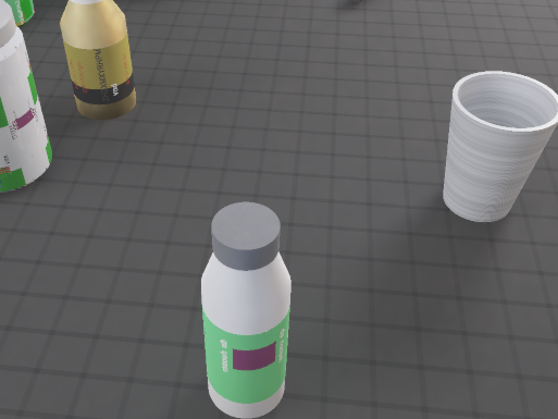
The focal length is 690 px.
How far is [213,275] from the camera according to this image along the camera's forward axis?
0.308 meters

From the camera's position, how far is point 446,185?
1.606ft

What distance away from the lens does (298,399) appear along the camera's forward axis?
377 millimetres

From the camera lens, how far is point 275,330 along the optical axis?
324 mm

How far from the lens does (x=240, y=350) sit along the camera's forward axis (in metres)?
0.325

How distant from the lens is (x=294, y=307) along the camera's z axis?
0.424 metres

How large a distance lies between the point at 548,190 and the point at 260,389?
0.283 metres

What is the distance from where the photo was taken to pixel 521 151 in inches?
17.10

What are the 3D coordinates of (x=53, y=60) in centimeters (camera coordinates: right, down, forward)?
(-20.9, -13.9, 63.0)

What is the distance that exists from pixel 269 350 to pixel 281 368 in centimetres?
2.6

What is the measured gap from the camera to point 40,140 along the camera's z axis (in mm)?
489

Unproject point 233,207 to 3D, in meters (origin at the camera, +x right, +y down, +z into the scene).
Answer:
(-0.020, -0.001, 0.307)

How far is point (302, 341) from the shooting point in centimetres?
40.6

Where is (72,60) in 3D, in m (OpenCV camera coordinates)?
(-0.162, -0.117, 0.531)
